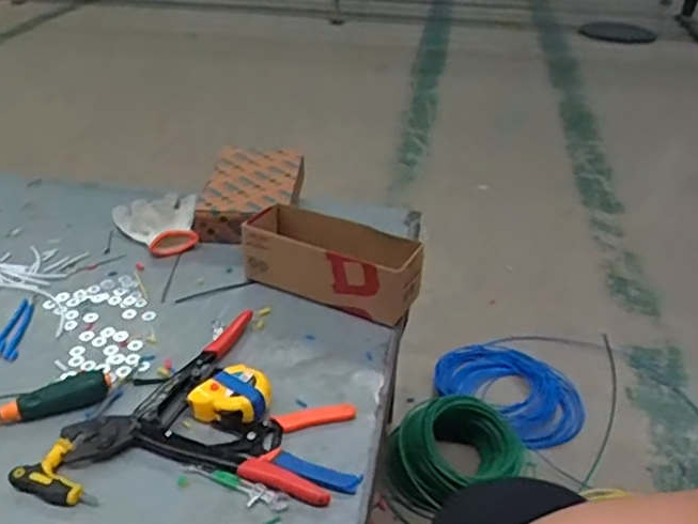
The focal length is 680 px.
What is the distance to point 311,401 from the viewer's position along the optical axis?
2.412 ft

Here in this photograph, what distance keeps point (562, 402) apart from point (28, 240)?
1.063 metres

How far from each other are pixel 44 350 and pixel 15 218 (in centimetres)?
35.9

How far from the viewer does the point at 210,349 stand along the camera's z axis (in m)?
0.798

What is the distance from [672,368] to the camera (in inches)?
59.42

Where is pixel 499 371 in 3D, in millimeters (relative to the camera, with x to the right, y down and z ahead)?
(323, 235, 1461)

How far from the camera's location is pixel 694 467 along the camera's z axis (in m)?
1.275

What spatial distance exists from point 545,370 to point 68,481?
43.21 inches

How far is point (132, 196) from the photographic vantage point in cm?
112.6

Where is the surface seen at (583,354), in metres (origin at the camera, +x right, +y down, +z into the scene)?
(0.510, 0.202, 1.488)

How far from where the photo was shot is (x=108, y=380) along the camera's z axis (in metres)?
0.760

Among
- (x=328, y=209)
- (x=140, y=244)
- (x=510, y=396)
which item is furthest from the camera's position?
(x=510, y=396)

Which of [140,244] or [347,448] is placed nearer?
[347,448]

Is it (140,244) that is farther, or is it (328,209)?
(328,209)

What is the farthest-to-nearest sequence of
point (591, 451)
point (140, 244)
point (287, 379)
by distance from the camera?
1. point (591, 451)
2. point (140, 244)
3. point (287, 379)

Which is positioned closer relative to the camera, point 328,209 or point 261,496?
point 261,496

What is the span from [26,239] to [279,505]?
2.098ft

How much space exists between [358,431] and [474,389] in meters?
0.768

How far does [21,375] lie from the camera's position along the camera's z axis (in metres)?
0.763

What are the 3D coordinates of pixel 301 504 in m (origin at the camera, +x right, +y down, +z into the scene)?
(-0.043, 0.222, 0.619)

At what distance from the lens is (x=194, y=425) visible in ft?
2.288

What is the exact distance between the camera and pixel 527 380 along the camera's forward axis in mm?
1450

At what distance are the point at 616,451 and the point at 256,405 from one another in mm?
866
